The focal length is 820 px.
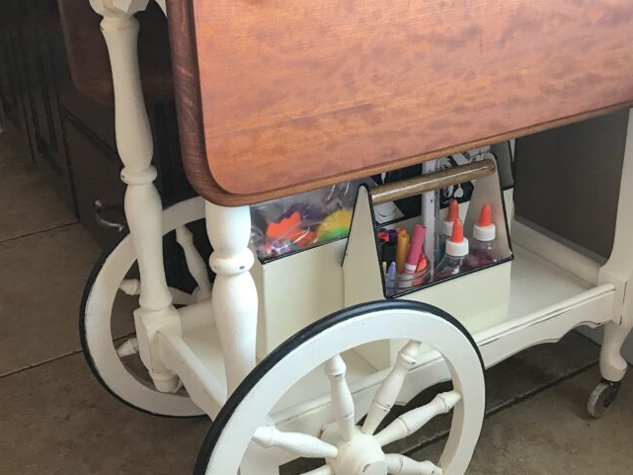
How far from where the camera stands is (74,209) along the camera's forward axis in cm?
178

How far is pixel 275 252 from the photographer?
0.97 metres

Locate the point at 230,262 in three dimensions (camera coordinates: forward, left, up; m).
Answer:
(0.78, 0.08, -0.02)

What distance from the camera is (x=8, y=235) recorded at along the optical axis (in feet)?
6.11

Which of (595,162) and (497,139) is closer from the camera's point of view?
(497,139)

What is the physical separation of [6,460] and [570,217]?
3.14ft

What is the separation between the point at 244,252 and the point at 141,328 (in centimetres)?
38

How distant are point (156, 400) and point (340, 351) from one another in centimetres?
49

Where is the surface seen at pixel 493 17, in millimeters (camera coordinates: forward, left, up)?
(772, -171, 214)

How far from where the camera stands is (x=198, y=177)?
0.69 meters

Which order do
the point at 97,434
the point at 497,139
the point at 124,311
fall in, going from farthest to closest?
the point at 124,311
the point at 97,434
the point at 497,139

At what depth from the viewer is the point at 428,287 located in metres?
1.00

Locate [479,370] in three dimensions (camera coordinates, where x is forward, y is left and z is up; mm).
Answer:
(929, -186, -152)

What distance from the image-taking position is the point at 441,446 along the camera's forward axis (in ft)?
3.81

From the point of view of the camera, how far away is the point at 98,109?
4.55 feet

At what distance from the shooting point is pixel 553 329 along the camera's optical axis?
110 cm

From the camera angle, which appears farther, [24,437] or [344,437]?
[24,437]

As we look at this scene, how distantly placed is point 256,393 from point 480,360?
28 cm

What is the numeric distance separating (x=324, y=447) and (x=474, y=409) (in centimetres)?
19

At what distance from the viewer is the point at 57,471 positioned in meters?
1.17

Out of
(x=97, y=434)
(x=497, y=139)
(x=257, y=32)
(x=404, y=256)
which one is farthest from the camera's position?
(x=97, y=434)

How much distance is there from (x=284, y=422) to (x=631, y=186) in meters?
0.57

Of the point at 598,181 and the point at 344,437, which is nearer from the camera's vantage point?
the point at 344,437
